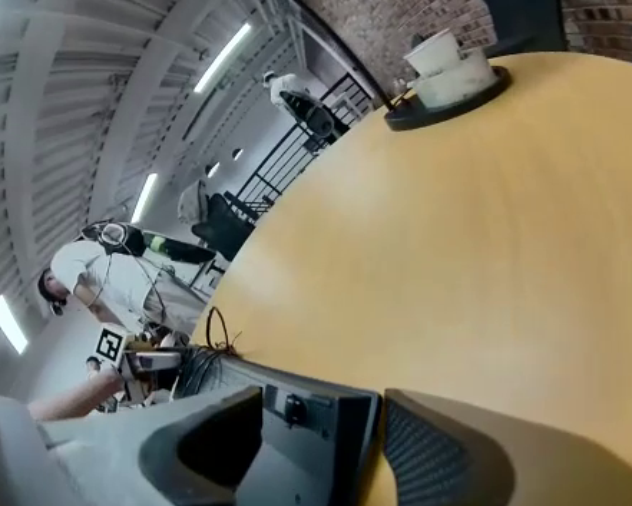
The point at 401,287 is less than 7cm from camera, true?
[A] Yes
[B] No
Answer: [B]
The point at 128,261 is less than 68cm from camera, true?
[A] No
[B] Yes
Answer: [A]
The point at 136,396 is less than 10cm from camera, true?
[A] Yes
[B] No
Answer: [B]
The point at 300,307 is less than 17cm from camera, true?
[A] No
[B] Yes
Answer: [A]
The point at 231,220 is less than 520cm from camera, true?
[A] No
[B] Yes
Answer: [B]
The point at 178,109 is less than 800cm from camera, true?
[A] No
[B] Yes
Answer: [B]
